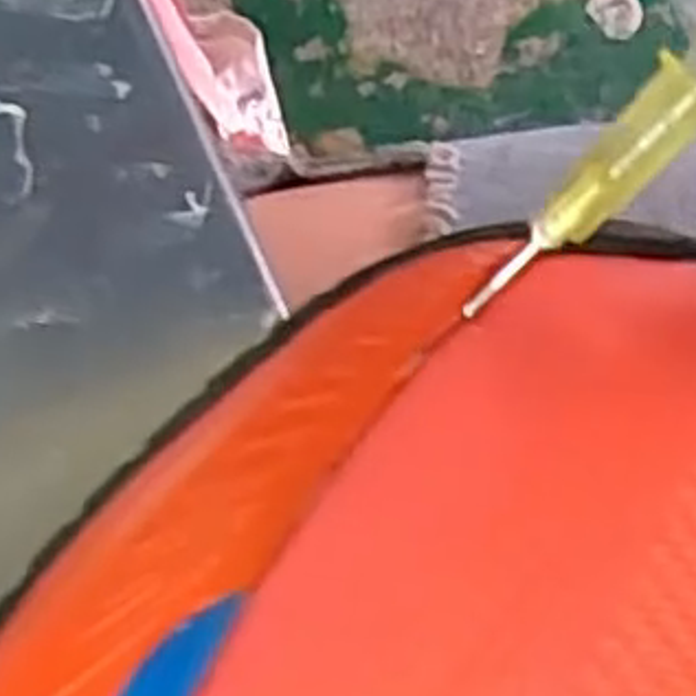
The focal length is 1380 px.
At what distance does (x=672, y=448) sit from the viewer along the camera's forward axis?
111 millimetres

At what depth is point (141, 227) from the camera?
259mm

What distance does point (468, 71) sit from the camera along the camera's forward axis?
3.582 ft

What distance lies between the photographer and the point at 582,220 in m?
0.112

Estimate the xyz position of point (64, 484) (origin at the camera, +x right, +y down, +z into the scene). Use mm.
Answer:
(-49, 24, 244)

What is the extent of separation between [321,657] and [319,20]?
1.068m

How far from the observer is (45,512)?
0.242 m

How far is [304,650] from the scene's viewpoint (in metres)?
0.102

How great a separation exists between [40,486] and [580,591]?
156 millimetres

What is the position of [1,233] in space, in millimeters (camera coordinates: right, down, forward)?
(-65, -22, 260)

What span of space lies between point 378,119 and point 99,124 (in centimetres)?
83.8

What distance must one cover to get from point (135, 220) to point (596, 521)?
0.168 meters

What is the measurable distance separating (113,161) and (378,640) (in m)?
0.178

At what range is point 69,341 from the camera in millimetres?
251

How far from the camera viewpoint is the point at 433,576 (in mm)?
103

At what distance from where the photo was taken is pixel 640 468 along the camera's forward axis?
0.357 ft

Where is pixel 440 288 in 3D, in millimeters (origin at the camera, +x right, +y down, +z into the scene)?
(8, -5, 118)
